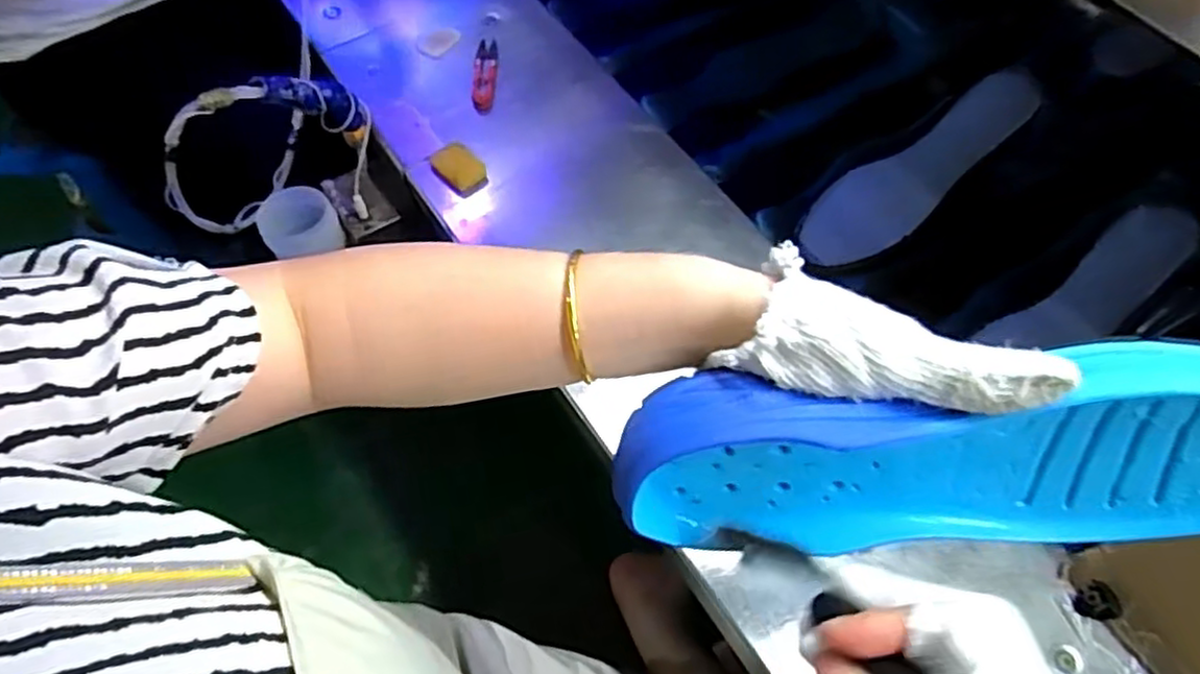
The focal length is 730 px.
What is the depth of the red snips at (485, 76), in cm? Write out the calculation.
Edge pixels: (488, 38), (480, 114)
Actual span ≈ 7.9 cm
Span in pixels = sqrt((488 - 480)^2 + (114 - 38)^2) = 76 px
Distance = focal length * actual span / span in pixels = 730 * 7.9 / 76 = 75.9 cm
